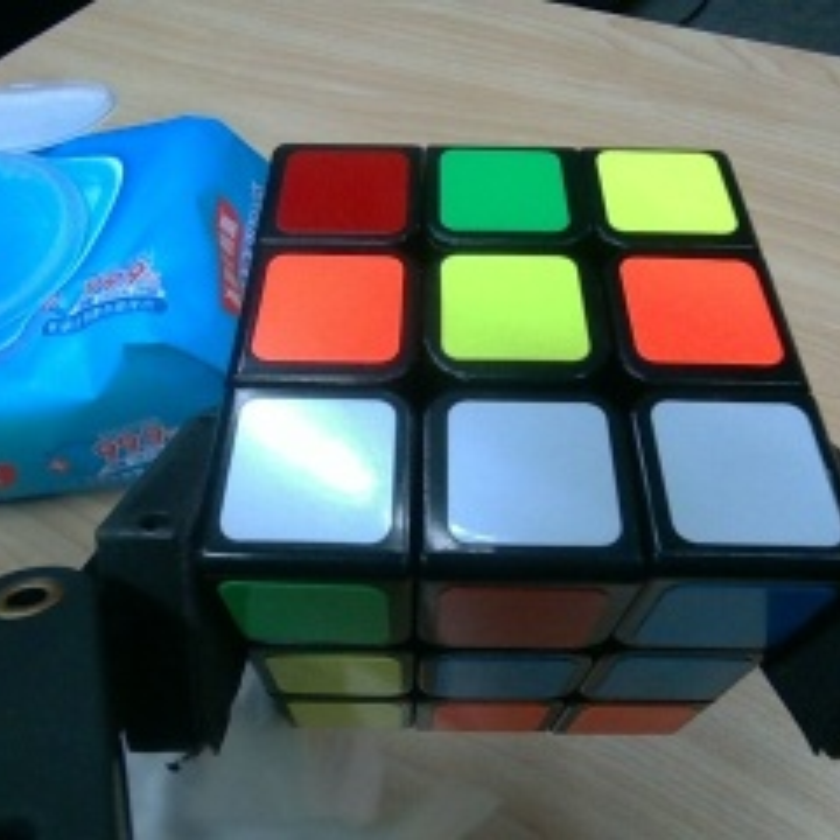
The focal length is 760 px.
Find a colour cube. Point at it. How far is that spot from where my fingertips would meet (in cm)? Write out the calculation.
Where the fingertips would meet: at (472, 463), depth ~ 11.2 cm
Colour cube: at (530, 530), depth ~ 6.9 cm
Ahead = object depth - fingertip depth = 6.9 - 11.2 = -4.3 cm
Right of the fingertips ~ 0.2 cm
Down from the fingertips ~ 0.4 cm
Distance = sqrt(ahead**2 + right**2 + down**2) = sqrt((-4.3)**2 + 0.2**2 + 0.4**2) = 4.3 cm
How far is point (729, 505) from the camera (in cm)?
7.1
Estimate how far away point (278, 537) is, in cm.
6.9
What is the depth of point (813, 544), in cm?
6.9
